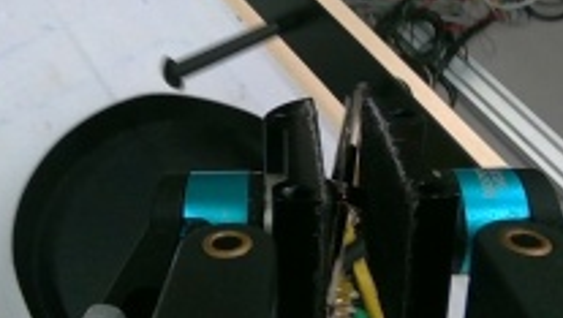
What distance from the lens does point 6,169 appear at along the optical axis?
0.346 meters

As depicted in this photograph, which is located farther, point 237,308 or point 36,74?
point 36,74

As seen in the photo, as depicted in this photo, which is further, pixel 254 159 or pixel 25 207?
pixel 254 159

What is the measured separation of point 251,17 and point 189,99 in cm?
10.0

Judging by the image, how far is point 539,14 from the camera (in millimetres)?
1317

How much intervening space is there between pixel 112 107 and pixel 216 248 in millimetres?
279

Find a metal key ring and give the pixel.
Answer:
[354,120]

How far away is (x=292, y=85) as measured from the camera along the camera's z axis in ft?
1.231

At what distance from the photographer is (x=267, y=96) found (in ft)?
1.218

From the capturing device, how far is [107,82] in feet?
1.241

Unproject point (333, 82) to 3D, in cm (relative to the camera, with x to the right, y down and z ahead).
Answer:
(1.4, -2.1, 16.5)

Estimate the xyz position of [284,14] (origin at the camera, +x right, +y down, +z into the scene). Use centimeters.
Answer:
(0.1, -4.2, 16.9)

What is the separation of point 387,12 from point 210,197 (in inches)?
50.90

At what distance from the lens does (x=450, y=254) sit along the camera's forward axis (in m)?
0.079

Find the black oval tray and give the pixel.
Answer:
(58, 210)

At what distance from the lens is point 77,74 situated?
382mm

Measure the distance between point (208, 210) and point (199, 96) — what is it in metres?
0.259

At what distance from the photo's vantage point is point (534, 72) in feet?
4.056

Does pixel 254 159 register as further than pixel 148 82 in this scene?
No
